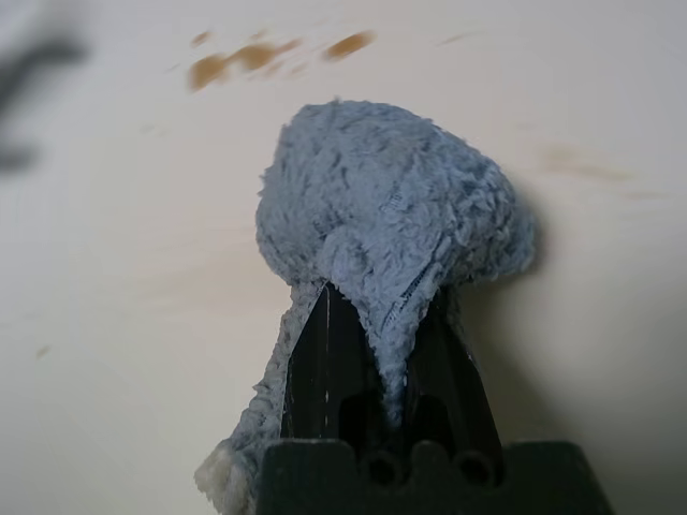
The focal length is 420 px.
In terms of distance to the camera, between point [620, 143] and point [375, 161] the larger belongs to point [620, 143].
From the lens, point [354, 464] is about 0.059 m away.
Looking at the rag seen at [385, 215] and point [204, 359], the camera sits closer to the rag seen at [385, 215].
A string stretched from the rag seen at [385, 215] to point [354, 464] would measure 0.052 m.
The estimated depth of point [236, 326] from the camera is 0.158 m.
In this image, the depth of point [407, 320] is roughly 0.084 m.
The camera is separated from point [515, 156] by 0.133 m.
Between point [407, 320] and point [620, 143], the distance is 0.089 m.
